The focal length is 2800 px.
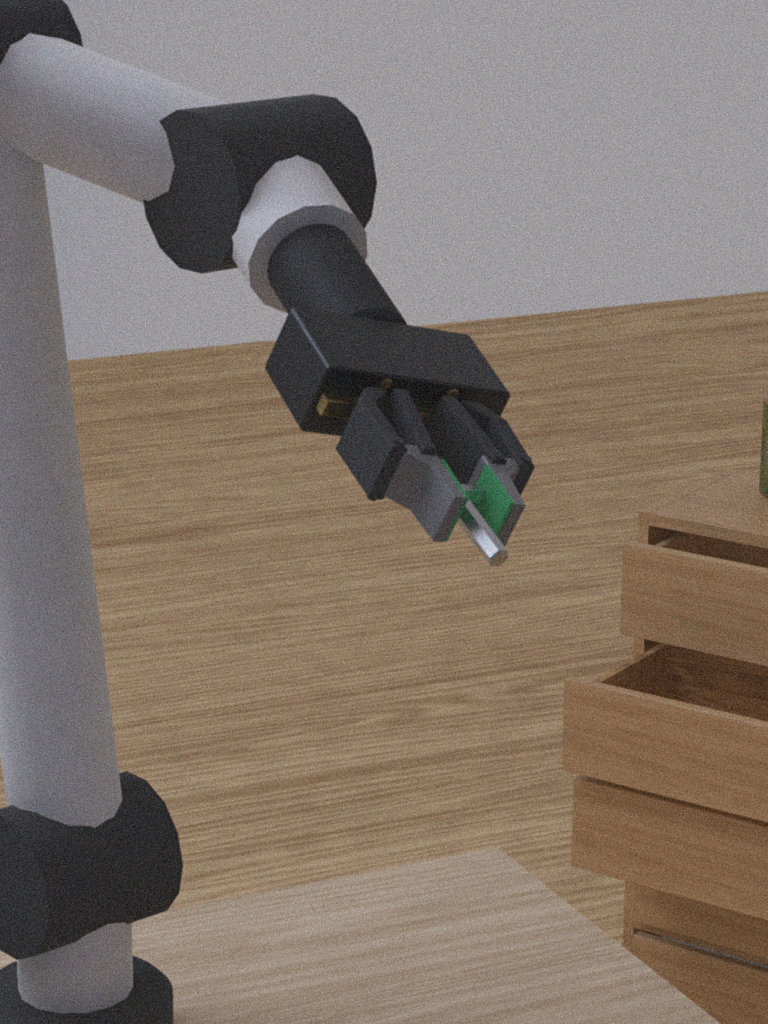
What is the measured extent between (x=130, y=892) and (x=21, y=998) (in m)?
0.088

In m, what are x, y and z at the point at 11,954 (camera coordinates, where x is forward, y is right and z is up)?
(1.437, -0.191, -0.227)

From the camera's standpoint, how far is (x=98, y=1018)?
144.3cm

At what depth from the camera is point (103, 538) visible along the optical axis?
4.836 metres

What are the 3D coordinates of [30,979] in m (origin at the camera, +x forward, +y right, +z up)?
(1.452, -0.183, -0.243)

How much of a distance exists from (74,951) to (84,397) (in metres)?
4.380

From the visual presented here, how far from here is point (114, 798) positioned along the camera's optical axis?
1439mm

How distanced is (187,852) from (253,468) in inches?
70.36

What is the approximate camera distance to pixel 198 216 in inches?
52.45

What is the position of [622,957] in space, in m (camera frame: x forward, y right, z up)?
(1.596, 0.136, -0.254)

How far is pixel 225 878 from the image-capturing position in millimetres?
3481

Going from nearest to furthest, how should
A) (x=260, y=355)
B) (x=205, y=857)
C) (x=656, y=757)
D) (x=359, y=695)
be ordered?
(x=656, y=757), (x=205, y=857), (x=359, y=695), (x=260, y=355)

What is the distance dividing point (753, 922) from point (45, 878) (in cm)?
169.5

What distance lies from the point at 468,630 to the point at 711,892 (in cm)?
158.3

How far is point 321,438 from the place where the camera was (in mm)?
5477

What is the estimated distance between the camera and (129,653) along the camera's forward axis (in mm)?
4273

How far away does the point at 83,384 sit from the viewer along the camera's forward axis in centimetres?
587.5

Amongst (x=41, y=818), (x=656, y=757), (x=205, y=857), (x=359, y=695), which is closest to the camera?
(x=41, y=818)

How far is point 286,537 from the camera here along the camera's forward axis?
15.914ft

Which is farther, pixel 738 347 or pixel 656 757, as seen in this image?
pixel 738 347

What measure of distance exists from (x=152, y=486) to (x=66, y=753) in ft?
12.277

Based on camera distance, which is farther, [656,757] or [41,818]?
[656,757]

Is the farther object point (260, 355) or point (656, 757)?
point (260, 355)
